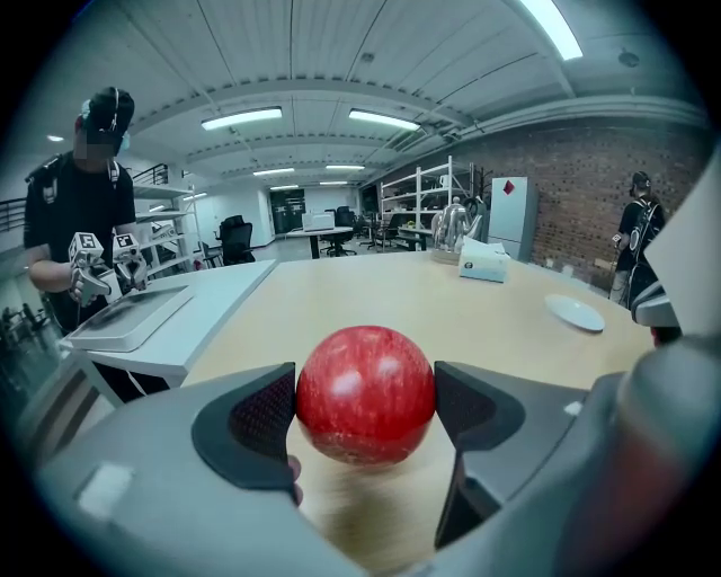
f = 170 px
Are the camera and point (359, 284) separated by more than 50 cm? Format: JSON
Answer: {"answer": false}
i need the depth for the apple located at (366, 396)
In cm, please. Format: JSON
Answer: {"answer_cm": 6.1}
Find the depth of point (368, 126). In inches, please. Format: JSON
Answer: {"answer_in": 110.5}
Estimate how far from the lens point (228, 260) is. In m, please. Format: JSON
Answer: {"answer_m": 2.004}
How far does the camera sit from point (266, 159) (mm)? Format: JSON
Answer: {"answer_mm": 3661}
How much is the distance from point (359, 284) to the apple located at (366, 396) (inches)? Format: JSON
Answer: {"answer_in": 14.2}
